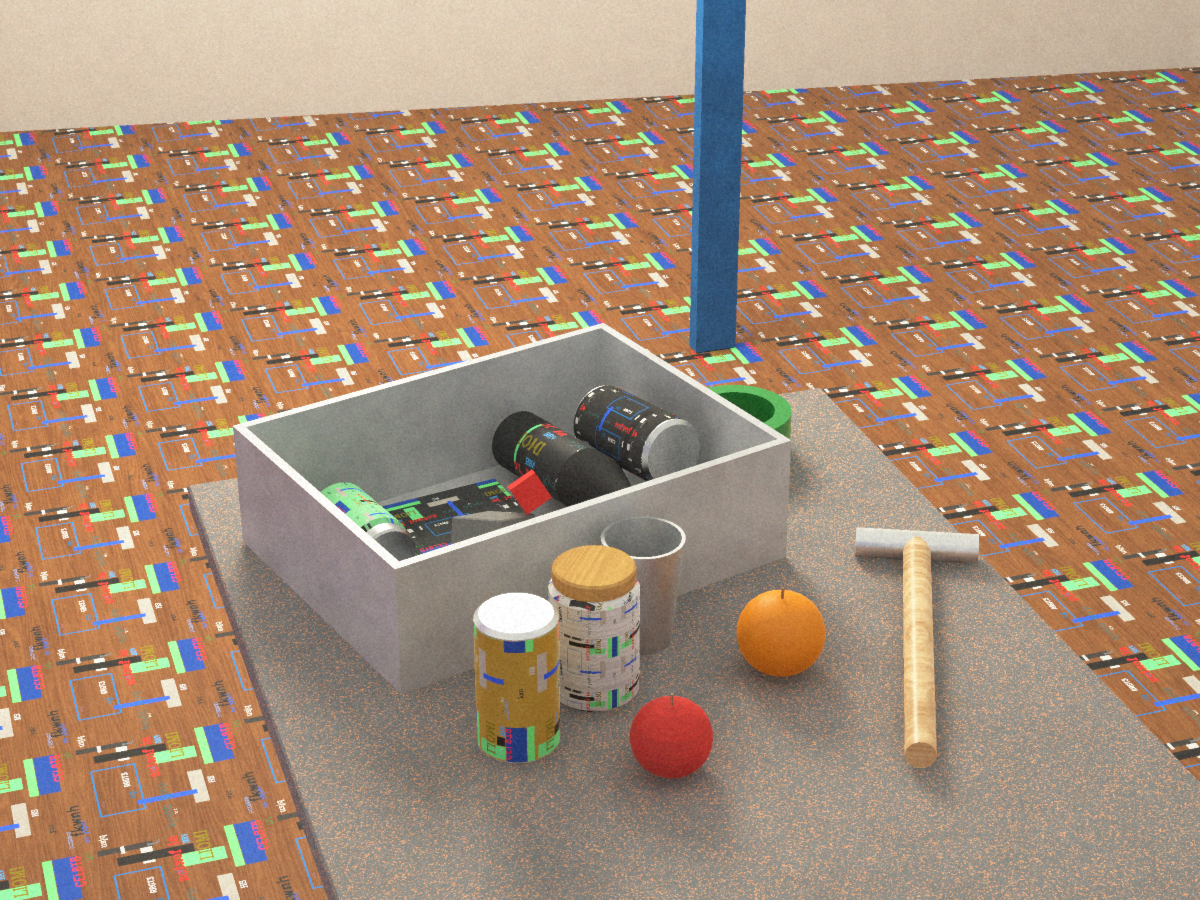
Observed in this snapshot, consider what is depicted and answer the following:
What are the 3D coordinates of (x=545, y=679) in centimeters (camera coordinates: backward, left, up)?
(-170.4, 4.2, -17.7)

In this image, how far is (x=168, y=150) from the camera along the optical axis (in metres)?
4.950

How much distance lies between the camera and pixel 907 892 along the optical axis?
1598mm

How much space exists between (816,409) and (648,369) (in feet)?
0.799

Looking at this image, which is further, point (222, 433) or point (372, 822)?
point (222, 433)

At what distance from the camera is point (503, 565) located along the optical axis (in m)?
1.829

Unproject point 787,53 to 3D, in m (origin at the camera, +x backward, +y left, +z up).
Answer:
(-5.280, -0.447, 0.946)

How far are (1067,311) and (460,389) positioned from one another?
2.315 m

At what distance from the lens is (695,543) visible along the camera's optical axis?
1945mm

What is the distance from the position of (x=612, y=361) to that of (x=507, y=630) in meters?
0.544

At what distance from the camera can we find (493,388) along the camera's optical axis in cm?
212.6

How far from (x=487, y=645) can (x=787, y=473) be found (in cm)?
40.4

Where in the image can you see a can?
(517, 678)

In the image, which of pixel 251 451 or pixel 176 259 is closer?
pixel 251 451

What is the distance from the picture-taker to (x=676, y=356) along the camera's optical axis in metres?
4.002

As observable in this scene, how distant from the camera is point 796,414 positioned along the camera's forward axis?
2271 millimetres

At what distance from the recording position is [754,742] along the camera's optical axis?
176.2 centimetres

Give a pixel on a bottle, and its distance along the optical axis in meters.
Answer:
(556, 459), 2.052 meters

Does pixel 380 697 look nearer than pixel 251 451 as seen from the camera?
Yes
